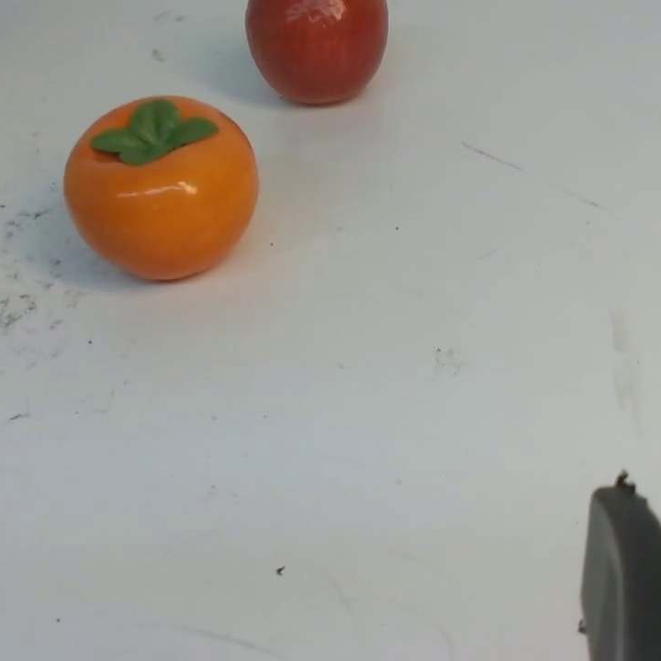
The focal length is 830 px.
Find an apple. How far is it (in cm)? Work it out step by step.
Position in the image: (314, 38)
Endpoints: (251, 52), (383, 52)
Apparent size = 383 - 251 = 132 px
Actual size ≈ 7.3 cm
Distance = focal length × actual size / apparent size = 830 × 7.3 / 132 = 45.9 cm
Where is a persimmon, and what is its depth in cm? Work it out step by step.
Position in the image: (159, 173)
Endpoints: (80, 138), (243, 231)
Apparent size = √((243 - 80)² + (231 - 138)²) = 188 px
Actual size ≈ 8.1 cm
Distance = focal length × actual size / apparent size = 830 × 8.1 / 188 = 35.8 cm
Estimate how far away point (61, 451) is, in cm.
30.5
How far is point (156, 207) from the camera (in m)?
0.33
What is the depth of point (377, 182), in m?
0.42
